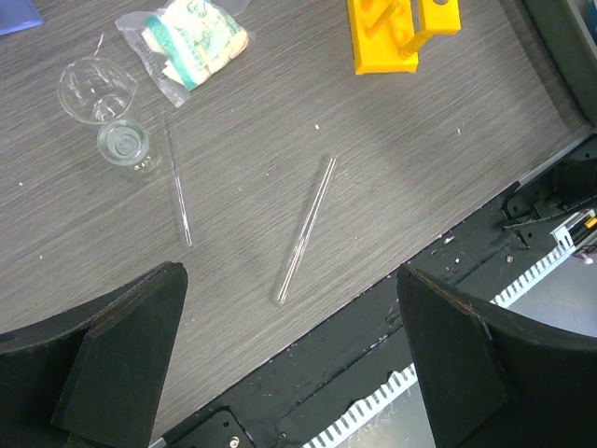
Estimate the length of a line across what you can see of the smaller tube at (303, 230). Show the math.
Real span ≈ 17.8 cm
Edge pixels: (275, 303), (332, 156)
Span in pixels = sqrt((332 - 275)^2 + (303 - 156)^2) = 158 px
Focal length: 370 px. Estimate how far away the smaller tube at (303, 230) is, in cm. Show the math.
Depth = focal length * real span / span in pixels = 370 * 17.8 / 158 = 41.7 cm
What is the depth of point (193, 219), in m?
0.386
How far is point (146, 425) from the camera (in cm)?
11.1
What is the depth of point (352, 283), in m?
0.424
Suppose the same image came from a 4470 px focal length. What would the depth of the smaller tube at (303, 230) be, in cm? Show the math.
Depth = focal length * real span / span in pixels = 4470 * 17.8 / 158 = 503.6 cm
